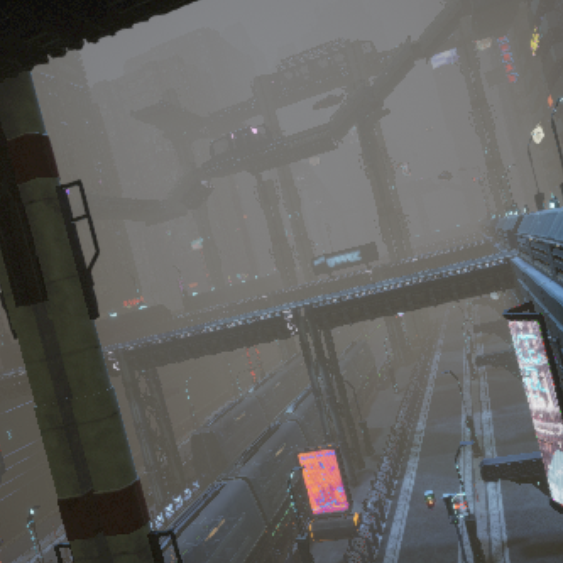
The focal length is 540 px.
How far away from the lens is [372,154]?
6794cm

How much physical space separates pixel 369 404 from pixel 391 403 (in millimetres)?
2353

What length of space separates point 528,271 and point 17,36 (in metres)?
18.9

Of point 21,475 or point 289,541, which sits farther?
point 21,475

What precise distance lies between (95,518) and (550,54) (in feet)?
181

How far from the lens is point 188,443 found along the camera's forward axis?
55.4 meters

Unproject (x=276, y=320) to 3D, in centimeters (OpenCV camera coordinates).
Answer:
(-17, 243, 3423)

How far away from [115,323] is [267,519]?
122 feet

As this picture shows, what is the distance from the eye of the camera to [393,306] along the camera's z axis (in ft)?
105

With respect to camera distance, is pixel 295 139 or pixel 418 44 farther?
pixel 295 139

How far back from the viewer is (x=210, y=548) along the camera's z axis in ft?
81.8

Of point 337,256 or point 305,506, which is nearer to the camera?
point 305,506

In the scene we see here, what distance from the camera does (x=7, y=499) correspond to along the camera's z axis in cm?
4320

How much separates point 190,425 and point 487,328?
34.7 meters

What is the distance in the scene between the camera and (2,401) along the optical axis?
44702 millimetres

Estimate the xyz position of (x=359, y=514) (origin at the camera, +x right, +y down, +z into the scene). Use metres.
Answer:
(4.14, 12.06, 28.05)

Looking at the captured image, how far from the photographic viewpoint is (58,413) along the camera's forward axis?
560 inches

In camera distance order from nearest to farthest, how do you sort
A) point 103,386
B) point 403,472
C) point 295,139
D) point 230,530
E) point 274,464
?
point 103,386 → point 230,530 → point 274,464 → point 403,472 → point 295,139

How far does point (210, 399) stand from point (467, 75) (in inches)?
2285

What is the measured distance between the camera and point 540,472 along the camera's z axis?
20515 millimetres

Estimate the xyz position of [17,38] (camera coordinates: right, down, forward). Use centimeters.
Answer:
(-512, -479, 1098)

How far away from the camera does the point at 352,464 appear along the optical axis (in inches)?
1464

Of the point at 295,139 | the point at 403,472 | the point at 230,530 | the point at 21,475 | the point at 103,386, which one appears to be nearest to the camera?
the point at 103,386
